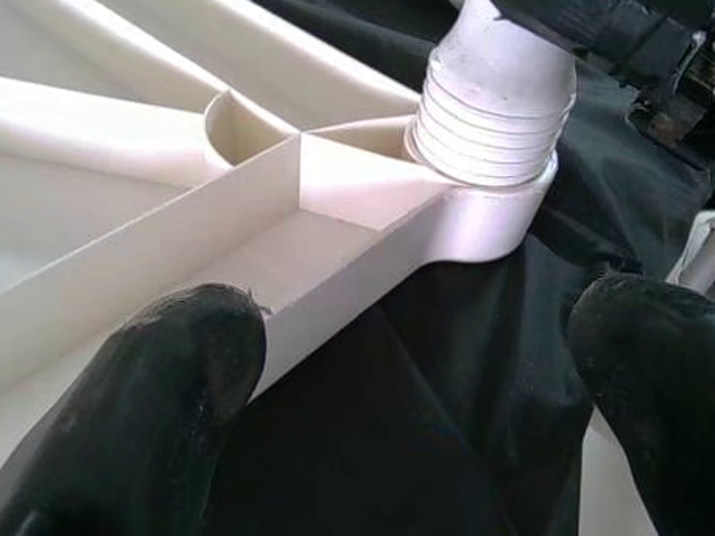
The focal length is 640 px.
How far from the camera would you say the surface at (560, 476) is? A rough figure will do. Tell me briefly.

I'd estimate 0.22m.

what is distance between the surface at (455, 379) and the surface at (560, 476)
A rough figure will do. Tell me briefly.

They're about 0.05m apart.

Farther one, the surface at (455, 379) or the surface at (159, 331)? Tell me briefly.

The surface at (455, 379), by depth.

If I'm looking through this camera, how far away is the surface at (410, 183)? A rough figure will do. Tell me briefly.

About 0.24m.

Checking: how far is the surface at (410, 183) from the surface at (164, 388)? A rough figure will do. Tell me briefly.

Somewhere around 0.18m.

